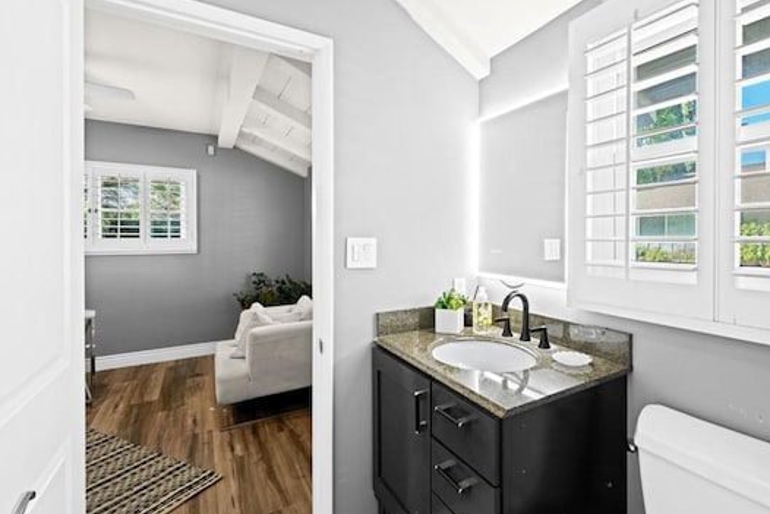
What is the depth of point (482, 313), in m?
1.861
